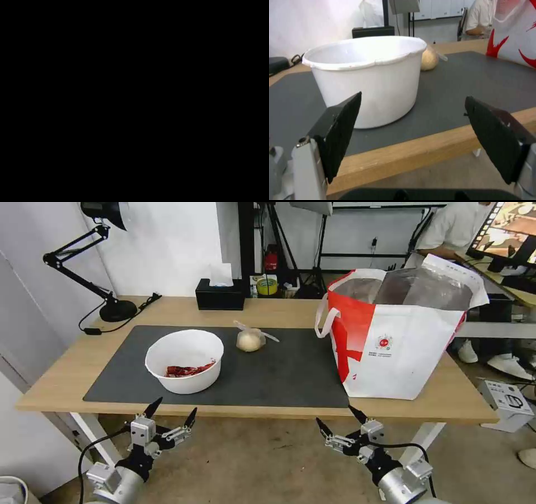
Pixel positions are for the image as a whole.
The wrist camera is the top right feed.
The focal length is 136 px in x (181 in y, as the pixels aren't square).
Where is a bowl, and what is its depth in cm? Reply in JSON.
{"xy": [366, 78], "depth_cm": 19.2}
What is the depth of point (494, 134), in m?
0.092
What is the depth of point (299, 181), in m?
0.060
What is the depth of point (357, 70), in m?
0.184
